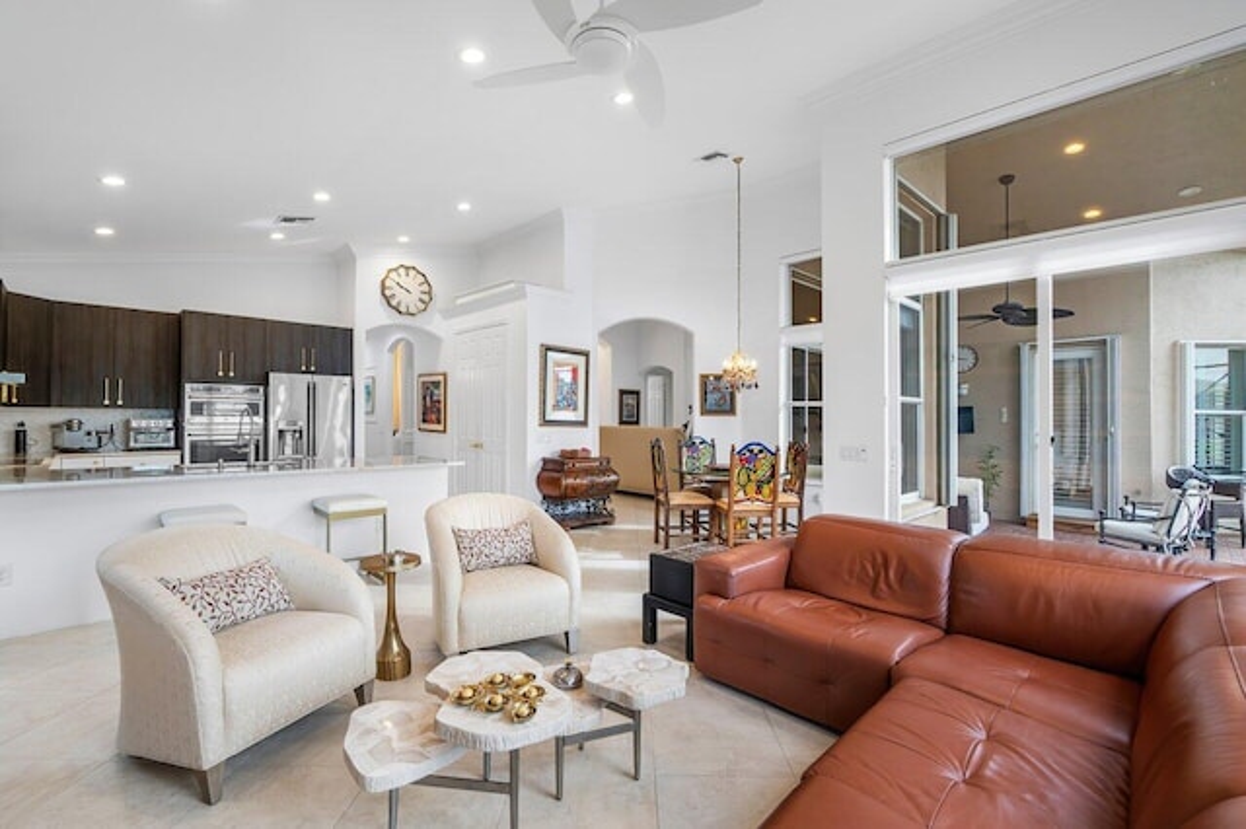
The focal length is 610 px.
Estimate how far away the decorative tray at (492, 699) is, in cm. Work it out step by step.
Edges: (457, 688), (537, 710)
Actual span: about 25.4 cm
Apparent span = sqrt((537 - 457)^2 + (710 - 688)^2) = 83 px
Distance = focal length * actual span / apparent span = 610 * 25.4 / 83 = 186.7 cm
